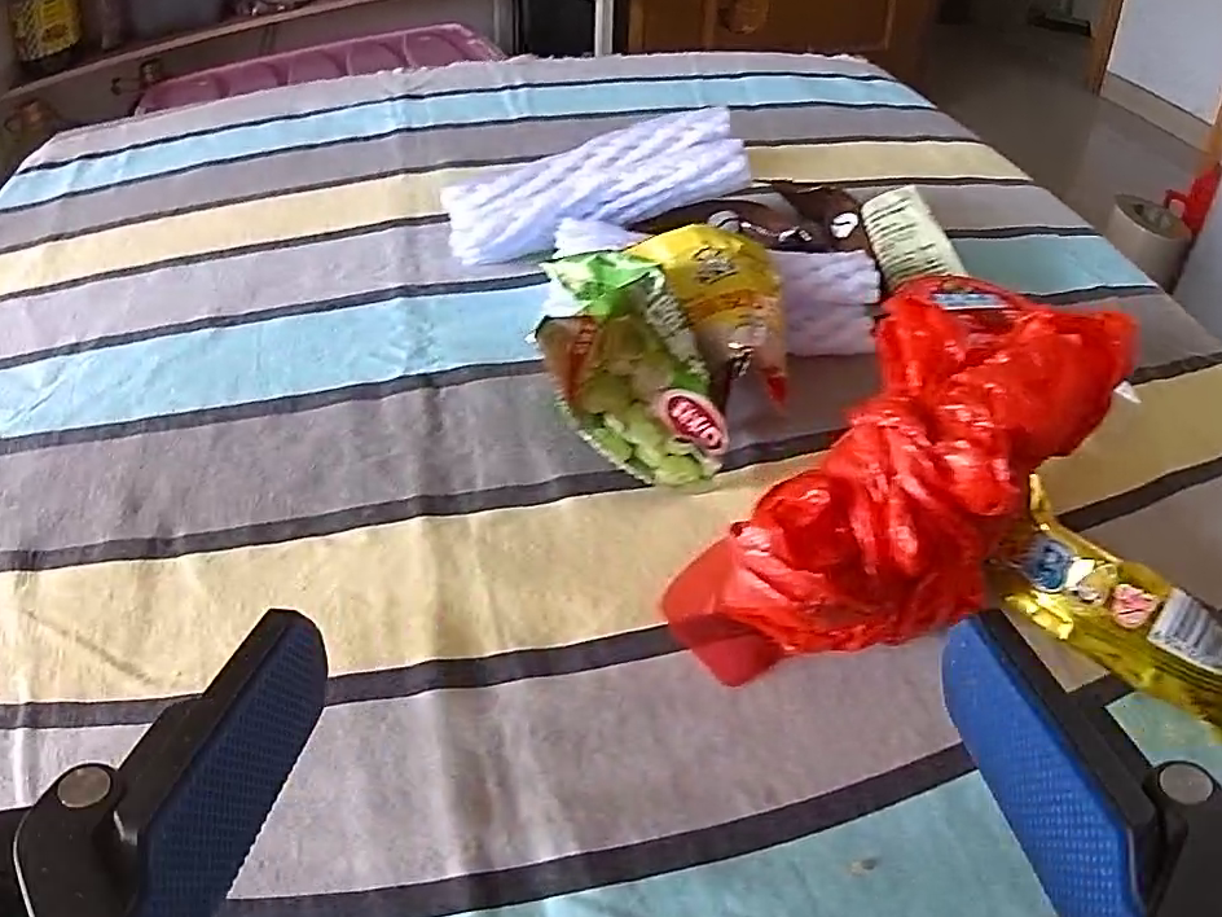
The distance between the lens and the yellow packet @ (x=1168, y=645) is 6.1 in.
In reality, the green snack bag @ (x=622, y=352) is 1.5 in wide.
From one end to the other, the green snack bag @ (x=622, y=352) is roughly 2.6 in.
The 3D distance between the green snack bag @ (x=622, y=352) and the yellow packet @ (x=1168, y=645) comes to 6.2 in.
